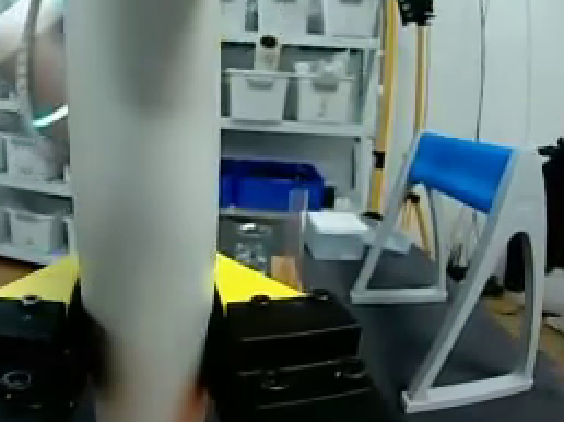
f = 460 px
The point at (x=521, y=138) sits 2.85 m from the camera.
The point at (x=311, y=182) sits 2.39 m from the camera.
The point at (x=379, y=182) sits 2.16 m from the camera.
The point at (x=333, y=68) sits 2.01 m from the camera.
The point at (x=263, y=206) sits 2.20 m from the camera.
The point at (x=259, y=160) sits 2.73 m from the camera.
